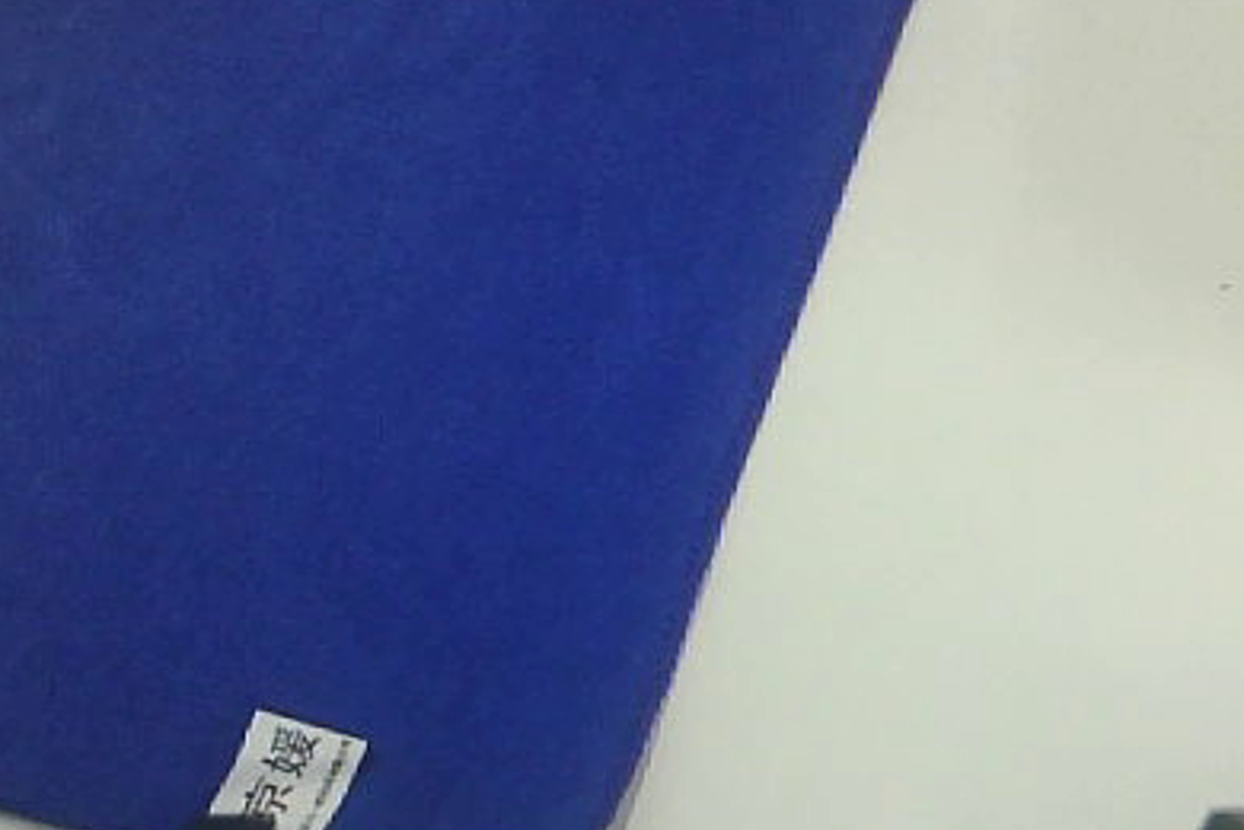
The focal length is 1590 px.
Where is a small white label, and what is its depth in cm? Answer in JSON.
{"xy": [295, 767], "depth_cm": 35.0}
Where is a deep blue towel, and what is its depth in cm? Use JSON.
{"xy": [272, 218], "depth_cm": 43.9}
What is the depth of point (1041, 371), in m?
0.42
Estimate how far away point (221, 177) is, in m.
0.45
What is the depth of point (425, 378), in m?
0.41
